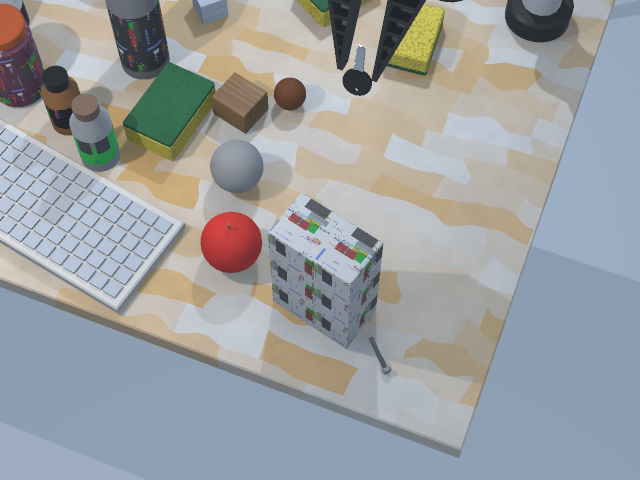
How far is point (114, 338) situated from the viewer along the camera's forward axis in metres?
1.939

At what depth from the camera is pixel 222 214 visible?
1.239m

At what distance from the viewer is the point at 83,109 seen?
1.244 metres

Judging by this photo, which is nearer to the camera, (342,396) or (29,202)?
(342,396)

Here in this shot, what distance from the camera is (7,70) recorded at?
1302 mm

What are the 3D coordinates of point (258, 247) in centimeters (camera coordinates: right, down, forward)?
(-6.8, 0.8, 123.7)

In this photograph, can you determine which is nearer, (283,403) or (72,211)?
(72,211)

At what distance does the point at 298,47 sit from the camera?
1.419 meters

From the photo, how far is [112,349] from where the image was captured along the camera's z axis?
192.9cm

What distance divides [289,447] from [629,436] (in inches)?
22.36

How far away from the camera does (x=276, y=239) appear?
110.7cm

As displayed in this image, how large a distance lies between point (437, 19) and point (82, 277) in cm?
54.6

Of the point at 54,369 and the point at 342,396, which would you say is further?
the point at 54,369

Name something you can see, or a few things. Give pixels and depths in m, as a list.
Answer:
- ball [236,166]: 1.267 m
- block [240,102]: 1.333 m

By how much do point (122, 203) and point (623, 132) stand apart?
3.909 feet

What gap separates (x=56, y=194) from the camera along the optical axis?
1.296 metres

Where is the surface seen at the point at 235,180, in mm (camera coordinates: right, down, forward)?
(-97, -68, 1272)

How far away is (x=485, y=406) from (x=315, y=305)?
0.788 m
